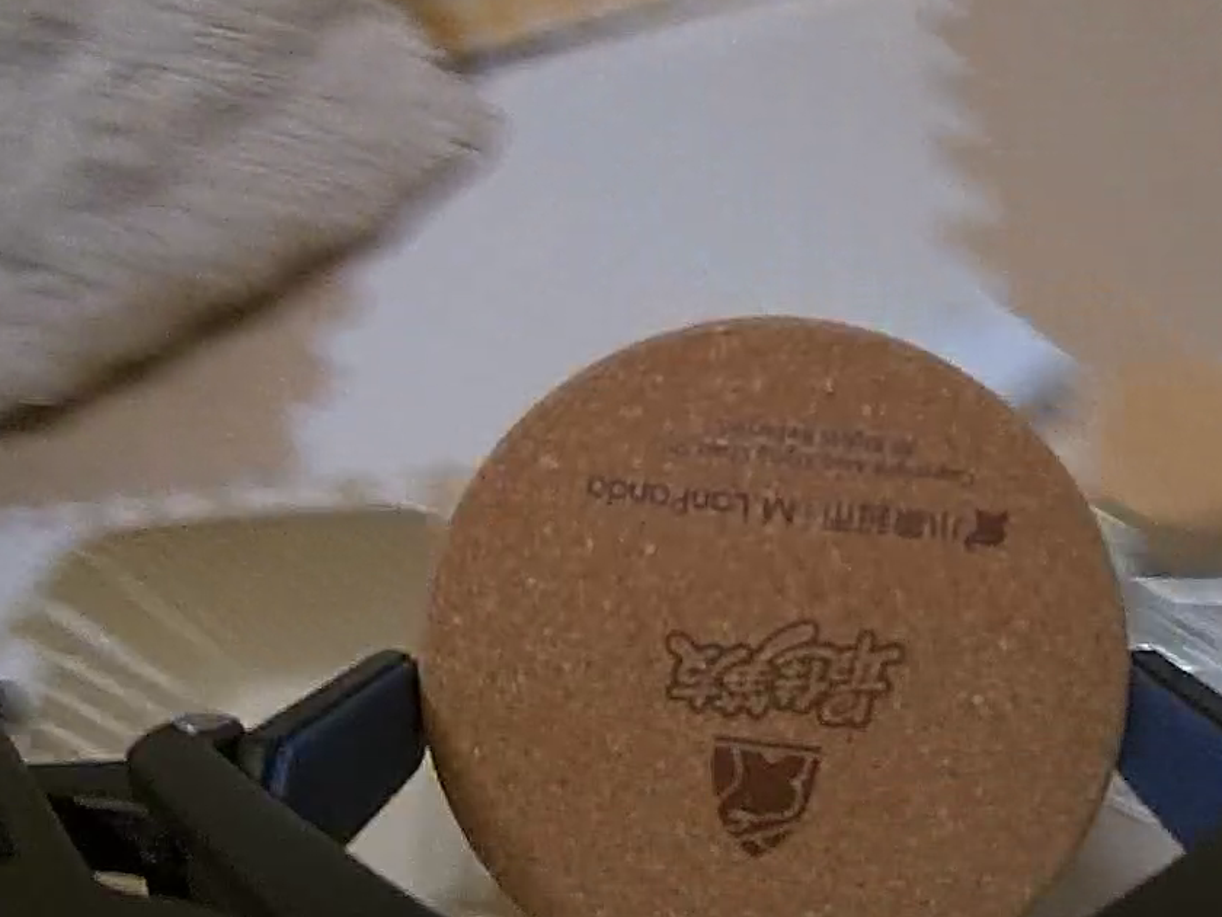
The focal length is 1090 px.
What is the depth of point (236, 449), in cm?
43.7
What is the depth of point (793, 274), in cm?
41.0
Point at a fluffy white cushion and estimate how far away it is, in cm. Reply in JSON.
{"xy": [53, 18], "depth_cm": 37.9}
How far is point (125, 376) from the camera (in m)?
0.499
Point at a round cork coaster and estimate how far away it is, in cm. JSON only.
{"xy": [771, 655], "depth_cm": 12.5}
